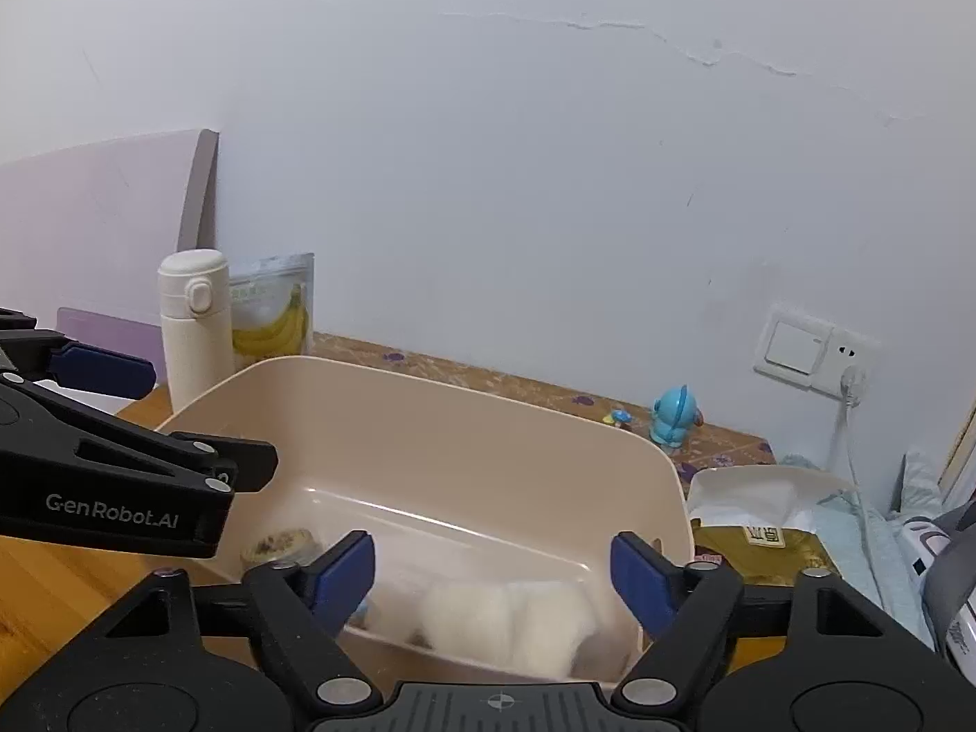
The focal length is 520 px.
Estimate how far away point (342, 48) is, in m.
0.499
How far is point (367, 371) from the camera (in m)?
0.351
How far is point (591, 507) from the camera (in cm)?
35.5
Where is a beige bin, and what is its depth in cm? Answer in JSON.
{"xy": [464, 483], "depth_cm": 37.2}
